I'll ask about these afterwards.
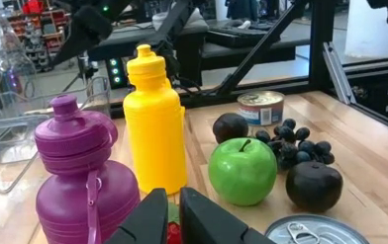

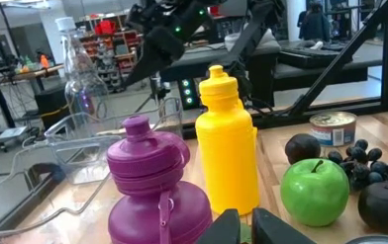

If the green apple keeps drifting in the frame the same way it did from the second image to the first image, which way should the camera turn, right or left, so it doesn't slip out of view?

left

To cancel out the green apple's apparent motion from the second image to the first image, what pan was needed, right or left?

left

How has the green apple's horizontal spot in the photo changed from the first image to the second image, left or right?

right

